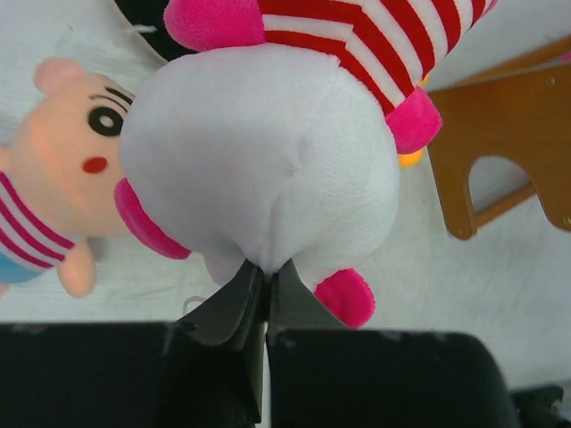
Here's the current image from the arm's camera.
The scene depth at the spot at <264, 29> is 12.6cm.
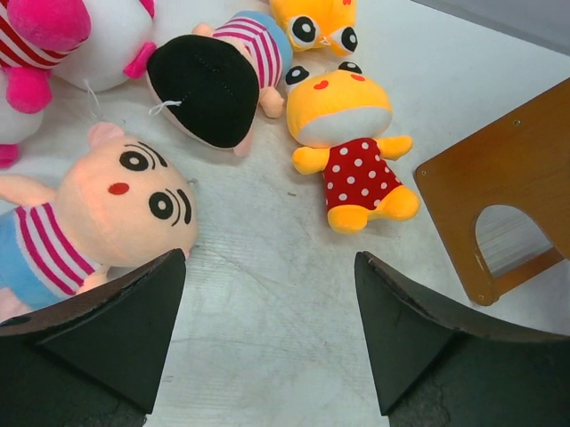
The scene depth at the spot at <47, 365> is 6.4cm.
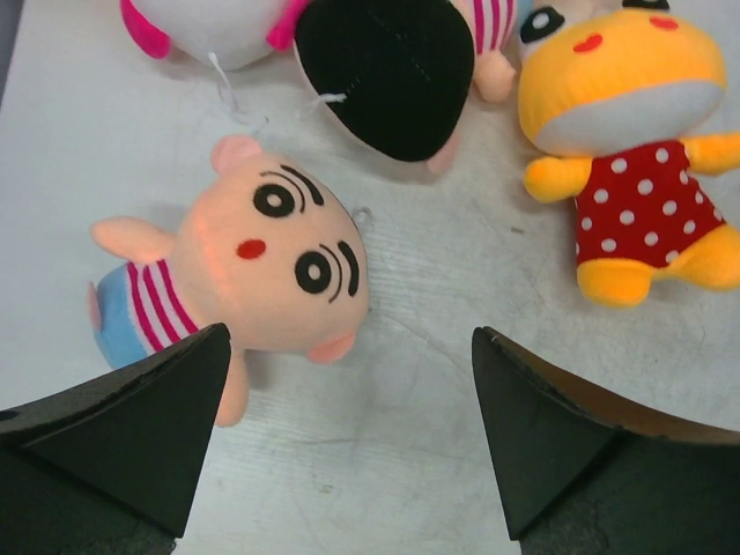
The scene depth at the spot at <707, 522> is 5.2cm.
